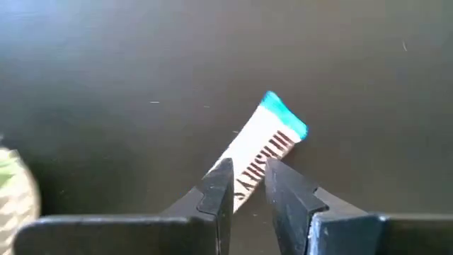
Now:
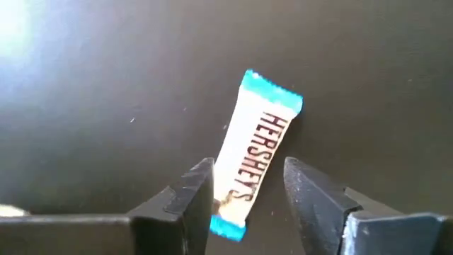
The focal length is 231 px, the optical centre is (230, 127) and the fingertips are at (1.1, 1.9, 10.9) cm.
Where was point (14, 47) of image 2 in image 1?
out of view
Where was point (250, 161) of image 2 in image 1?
[254, 167]
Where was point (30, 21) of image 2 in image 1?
out of view
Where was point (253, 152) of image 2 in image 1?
[258, 160]
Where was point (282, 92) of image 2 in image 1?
[293, 118]
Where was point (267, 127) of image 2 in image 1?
[276, 143]
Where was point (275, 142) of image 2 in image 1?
[279, 156]
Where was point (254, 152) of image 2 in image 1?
[259, 160]
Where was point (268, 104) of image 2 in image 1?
[281, 125]
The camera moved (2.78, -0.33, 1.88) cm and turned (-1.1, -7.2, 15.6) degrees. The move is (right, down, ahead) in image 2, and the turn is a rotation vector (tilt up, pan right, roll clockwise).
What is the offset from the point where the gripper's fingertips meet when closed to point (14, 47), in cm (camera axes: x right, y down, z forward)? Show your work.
Match in image 1: out of view, so can't triangulate
Depth by eye ≈ 15.8 cm
Right of the camera ≈ -15.0 cm
Down from the camera ≈ -5.5 cm
Offset = (right, down, depth) - fingertips = (-15.0, -5.5, 15.8) - (1.1, 1.9, 10.9) = (-16.1, -7.4, 4.9) cm
Would closing now pinch that exact spot? no
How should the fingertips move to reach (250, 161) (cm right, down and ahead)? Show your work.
Match in image 1: (254, 167)
Lens distortion: small
Without the rotation = (254, 167) rotated by (1.1, 7.2, -15.6) degrees = (293, 151)
Shift in x = 293 - 250 = 43 px
Pixels from centre = 293 - 230 = 63 px
Depth = (focal length · move right - pixels from centre · move ahead) / shift = (231 · 2.78 - 63 · 1.88) / 43 = (642.18 - 118.44) / 43 = 523.74 / 43 = 12.2 cm
Right of the camera = (x - centre x) · depth / focal length = (250 - 230) · 12.2 / 231 = 1.1 cm
Down from the camera = (y - centre y) · depth / focal length = (161 - 127) · 12.2 / 231 = 1.8 cm
Offset = (right, down, depth) - fingertips = (1.1, 1.8, 12.2) - (1.1, 1.9, 10.9) = (0.0, -0.1, 1.3) cm
Would closing now pinch that exact spot? maybe
